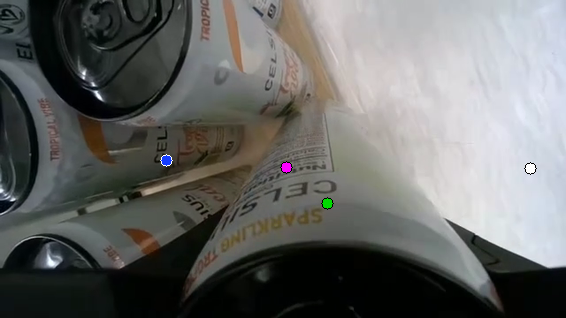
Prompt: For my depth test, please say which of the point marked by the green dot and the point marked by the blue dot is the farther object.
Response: The point marked by the blue dot

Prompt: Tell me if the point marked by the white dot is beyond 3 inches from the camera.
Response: Yep

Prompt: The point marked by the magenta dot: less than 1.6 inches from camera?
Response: Nope

